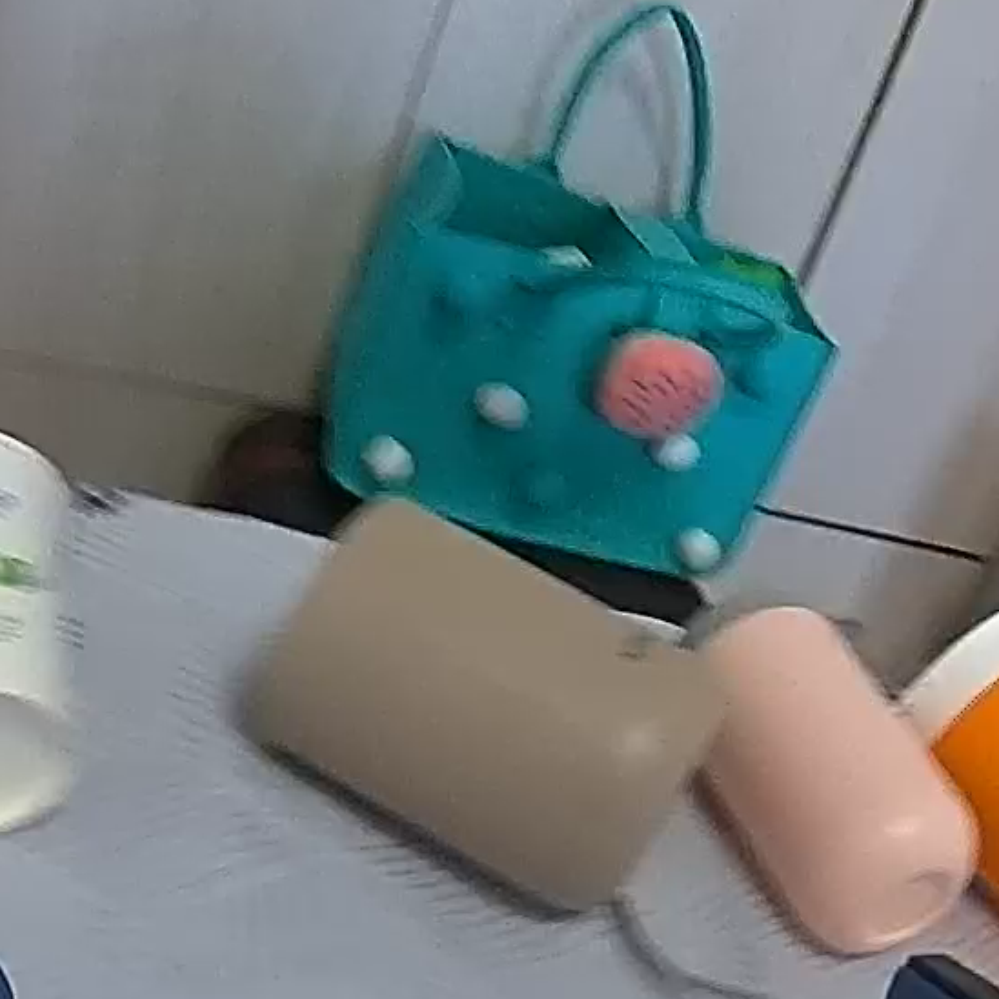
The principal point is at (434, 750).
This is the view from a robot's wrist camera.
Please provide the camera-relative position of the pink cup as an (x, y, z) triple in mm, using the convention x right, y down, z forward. 112, 42, 366
